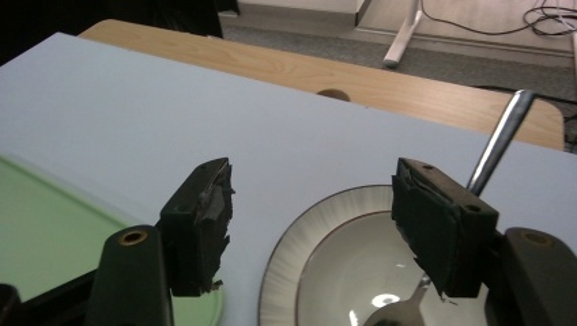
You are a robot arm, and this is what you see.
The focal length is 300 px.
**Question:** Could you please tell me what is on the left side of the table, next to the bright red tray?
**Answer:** The tray-like item on the left is actually light green, not bright red, and only the gripper appears beside it.

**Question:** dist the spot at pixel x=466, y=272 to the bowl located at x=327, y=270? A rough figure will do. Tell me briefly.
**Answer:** Roughly 5 inches.

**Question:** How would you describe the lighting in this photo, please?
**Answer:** Rather dim indoor lighting

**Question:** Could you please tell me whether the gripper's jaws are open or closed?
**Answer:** The gripper's jaws are open, with a clear gap between them.

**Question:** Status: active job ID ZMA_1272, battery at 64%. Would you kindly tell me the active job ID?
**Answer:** The active job ID is ZMA_1272.

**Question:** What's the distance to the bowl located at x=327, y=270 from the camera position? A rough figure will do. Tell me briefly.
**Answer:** Looks like 7 inches.

